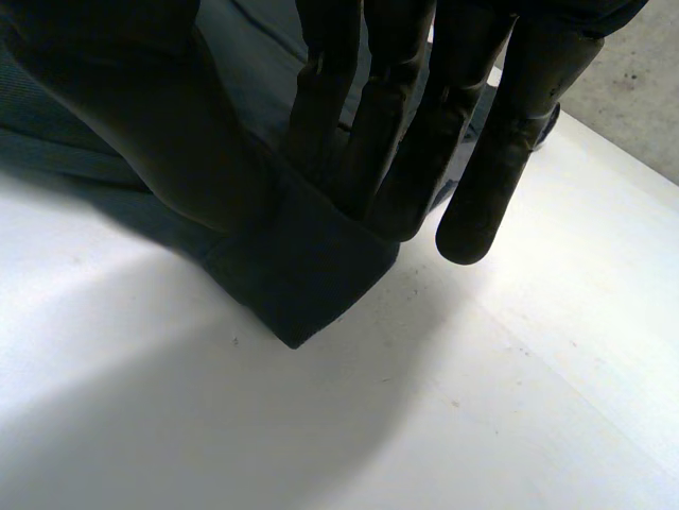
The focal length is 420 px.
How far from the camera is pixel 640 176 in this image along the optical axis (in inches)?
19.65

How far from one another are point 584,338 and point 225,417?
164 millimetres

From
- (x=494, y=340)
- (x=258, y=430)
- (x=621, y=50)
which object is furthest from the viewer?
(x=621, y=50)

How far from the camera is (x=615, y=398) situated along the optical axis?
0.558ft

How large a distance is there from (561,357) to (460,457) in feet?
0.248

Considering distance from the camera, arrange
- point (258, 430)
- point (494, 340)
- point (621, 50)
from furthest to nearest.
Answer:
point (621, 50) → point (494, 340) → point (258, 430)

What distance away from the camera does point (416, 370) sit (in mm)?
142

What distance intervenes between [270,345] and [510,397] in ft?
0.292

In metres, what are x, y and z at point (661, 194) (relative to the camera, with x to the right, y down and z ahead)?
(0.374, -0.065, 0.475)

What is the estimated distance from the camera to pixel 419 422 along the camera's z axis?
0.430 ft

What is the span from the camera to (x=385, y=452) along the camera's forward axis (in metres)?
0.122

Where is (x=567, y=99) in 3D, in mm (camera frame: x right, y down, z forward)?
(336, -221, 602)

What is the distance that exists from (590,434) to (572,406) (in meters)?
0.011

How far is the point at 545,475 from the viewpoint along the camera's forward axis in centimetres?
13.5

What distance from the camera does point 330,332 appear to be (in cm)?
13.9

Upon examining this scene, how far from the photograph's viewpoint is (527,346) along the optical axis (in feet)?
0.561

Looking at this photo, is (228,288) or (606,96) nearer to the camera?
(228,288)

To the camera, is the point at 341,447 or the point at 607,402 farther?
the point at 607,402

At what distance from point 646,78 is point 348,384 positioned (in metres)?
0.632

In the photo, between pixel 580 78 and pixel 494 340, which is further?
pixel 580 78

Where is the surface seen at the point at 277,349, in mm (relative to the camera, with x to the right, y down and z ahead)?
(-18, 30, 129)

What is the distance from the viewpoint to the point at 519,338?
0.172 m

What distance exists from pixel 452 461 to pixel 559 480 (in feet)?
0.129
